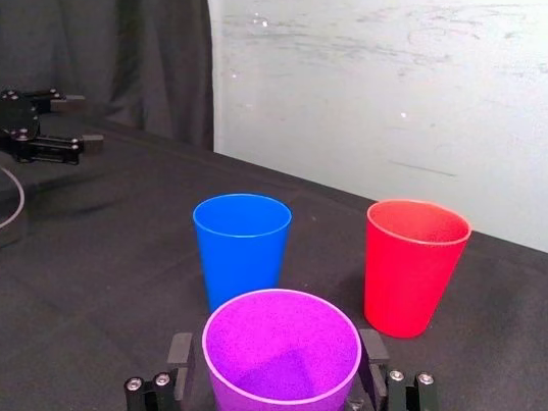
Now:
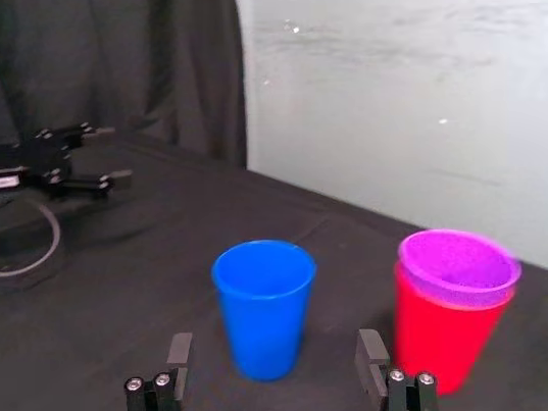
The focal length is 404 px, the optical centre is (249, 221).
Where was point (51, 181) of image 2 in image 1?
[19, 138]
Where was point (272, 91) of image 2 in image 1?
[240, 84]
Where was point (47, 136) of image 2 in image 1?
[13, 97]
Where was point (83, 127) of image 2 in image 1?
[52, 93]
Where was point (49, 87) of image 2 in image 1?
[10, 65]
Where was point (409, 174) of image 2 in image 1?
[371, 166]
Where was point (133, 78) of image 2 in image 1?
[99, 63]
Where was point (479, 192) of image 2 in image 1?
[435, 182]
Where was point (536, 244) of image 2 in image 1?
[486, 231]
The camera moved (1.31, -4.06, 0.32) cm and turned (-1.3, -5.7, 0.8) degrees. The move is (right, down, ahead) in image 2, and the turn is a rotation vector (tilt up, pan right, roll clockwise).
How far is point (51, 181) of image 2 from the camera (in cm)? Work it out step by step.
In image 1: (19, 138)
Lens distortion: small
Without the rotation = (19, 138) rotated by (1.3, 5.7, -0.8) degrees = (67, 136)
Shift in y = 136 - 181 = -45 px
Pixels from centre = 136 - 221 = -85 px
Depth = (focal length * move down - pixels from centre * move ahead) / shift = (404 * (-4.06) - (-85) * 0.32) / (-45) = (-1640.24 - (-27.2)) / (-45) = -1613.04 / (-45) = 35.8 cm
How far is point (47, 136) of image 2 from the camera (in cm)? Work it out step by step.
In image 1: (13, 97)
Lens distortion: small
Without the rotation = (13, 97) rotated by (1.3, 5.7, -0.8) degrees = (61, 96)
Shift in y = 96 - 136 = -40 px
Pixels from centre = 96 - 221 = -125 px
Depth = (focal length * move down - pixels from centre * move ahead) / shift = (404 * (-4.06) - (-125) * 0.32) / (-40) = (-1640.24 - (-40)) / (-40) = -1600.24 / (-40) = 40.0 cm
